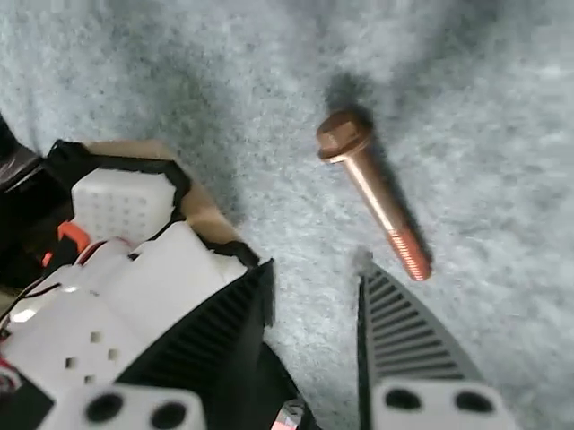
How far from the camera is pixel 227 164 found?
0.171m

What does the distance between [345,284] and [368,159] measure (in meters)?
0.069

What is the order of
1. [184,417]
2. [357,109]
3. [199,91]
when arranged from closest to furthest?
1. [184,417]
2. [357,109]
3. [199,91]

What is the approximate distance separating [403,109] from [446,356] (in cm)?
7.6

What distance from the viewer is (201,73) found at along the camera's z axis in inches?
5.90

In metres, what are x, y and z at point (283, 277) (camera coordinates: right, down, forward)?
(-0.002, 0.031, 0.201)

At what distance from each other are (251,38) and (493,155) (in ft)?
0.282

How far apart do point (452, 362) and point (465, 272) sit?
0.079m

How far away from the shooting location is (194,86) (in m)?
0.154

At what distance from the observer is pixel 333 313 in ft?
0.662

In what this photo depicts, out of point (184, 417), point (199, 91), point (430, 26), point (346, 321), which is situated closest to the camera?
point (184, 417)

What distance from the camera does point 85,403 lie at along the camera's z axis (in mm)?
74

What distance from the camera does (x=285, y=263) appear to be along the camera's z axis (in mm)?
194

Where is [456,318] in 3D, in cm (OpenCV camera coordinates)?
(7.1, 4.4, 17.1)

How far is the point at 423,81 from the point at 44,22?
6.05 inches

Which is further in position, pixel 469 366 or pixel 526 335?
pixel 526 335

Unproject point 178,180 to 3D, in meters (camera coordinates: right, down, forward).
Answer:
(-0.051, -0.016, 0.191)

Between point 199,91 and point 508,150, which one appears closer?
point 508,150

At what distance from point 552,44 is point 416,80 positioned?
3.5 centimetres

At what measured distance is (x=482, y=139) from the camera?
0.124 meters

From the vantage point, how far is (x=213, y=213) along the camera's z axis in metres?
0.196

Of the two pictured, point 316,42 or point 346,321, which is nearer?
point 316,42

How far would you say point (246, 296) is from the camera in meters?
0.114
